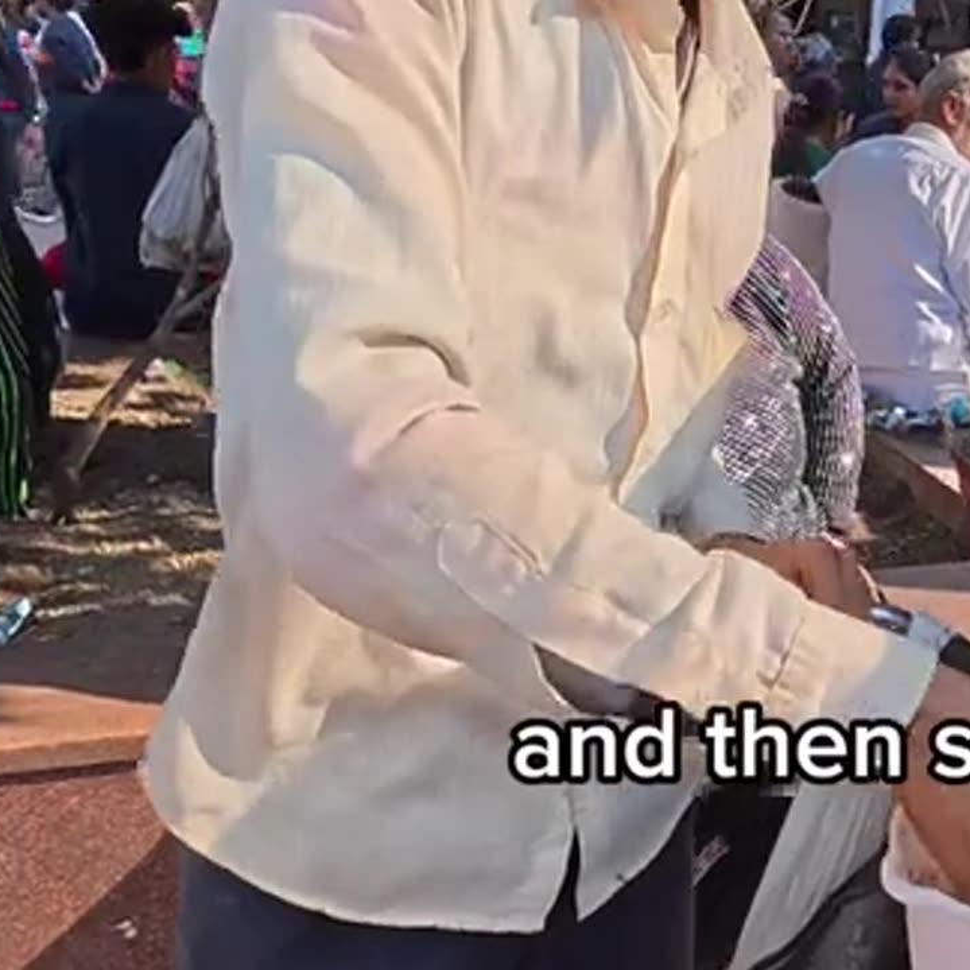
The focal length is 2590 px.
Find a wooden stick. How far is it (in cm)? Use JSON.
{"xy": [134, 372], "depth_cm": 391.1}
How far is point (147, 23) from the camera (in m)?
4.013
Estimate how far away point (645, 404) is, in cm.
148.2
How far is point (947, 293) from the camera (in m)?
3.962
